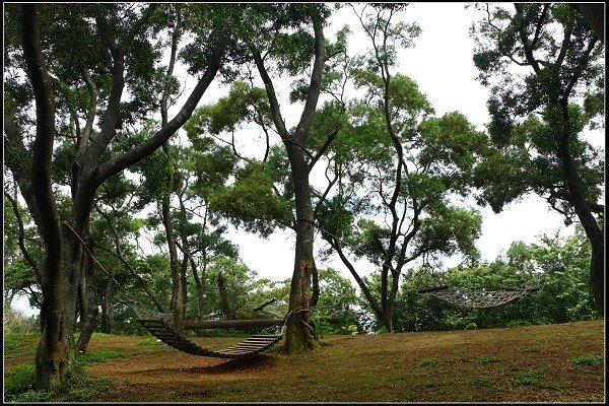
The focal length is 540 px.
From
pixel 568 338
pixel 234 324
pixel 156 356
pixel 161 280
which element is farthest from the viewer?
pixel 161 280

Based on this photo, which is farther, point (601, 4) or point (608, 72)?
point (608, 72)

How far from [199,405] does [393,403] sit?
1299 mm

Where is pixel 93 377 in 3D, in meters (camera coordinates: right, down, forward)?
(-2.08, 1.72, 5.31)

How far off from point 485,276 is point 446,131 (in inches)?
125

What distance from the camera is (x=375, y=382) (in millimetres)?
4680

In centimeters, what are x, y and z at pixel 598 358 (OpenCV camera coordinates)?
(252, 133, 462)

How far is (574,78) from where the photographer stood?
7398 millimetres

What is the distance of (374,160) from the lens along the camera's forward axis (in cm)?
1138

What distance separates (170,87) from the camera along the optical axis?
898 centimetres

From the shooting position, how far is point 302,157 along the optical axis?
784 cm

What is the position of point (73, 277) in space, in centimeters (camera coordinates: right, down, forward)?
(-226, 73, 527)

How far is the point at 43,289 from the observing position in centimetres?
468

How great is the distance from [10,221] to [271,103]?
311 inches

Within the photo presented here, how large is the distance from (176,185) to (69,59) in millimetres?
4850

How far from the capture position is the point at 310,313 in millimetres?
7398

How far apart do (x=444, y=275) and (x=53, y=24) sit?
931 cm

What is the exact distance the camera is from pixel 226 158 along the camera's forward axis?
491 inches

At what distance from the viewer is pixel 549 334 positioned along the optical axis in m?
6.58

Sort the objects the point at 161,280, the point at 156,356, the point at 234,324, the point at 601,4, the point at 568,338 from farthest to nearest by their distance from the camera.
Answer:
1. the point at 161,280
2. the point at 234,324
3. the point at 156,356
4. the point at 568,338
5. the point at 601,4

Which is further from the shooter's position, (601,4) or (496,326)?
(496,326)

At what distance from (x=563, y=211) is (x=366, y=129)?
378cm

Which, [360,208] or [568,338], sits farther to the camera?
[360,208]
